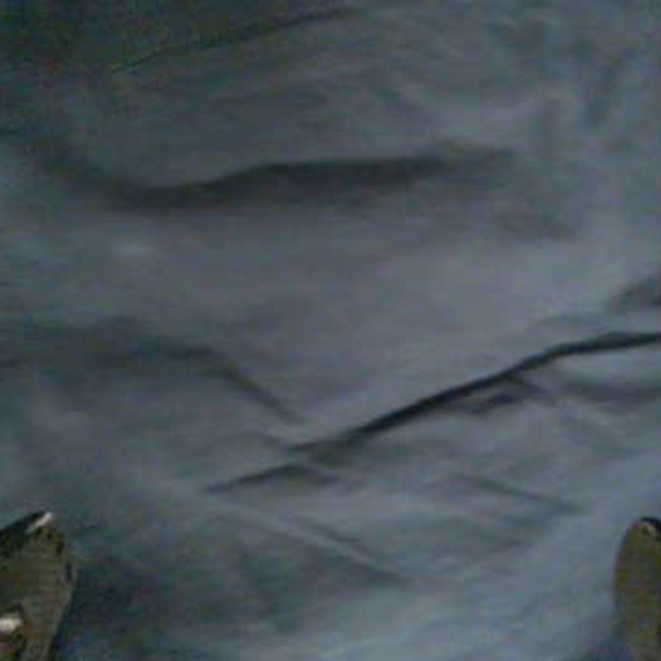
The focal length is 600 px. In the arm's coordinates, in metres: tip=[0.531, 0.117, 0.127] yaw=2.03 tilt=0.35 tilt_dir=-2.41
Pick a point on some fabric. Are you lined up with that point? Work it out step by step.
Fabric: at (357, 292)
Where the gripper would land: (379, 389)
Gap right in the picture ≈ -0.009 m
Gap up in the picture ≈ 0.037 m
Picture right, in the arm's axes = (cos(yaw), sin(yaw)) = (cos(2.03), sin(2.03)) = (-0.443, 0.896)
Picture up, in the arm's axes = (-sin(yaw), cos(yaw)) = (-0.896, -0.443)
Move = gap right · picture right + gap up · picture up = -0.009 · (-0.443, 0.896) + 0.037 · (-0.896, -0.443) = (-0.029, -0.024) m
Goal = tip + move = (0.531, 0.117) + (-0.029, -0.024) = (0.502, 0.093) m
Distance to move = √((-0.029)² + (-0.024)²) = 0.038 m
Lined up (within 0.02 m)? 0.038 ≥ 0.02, so no
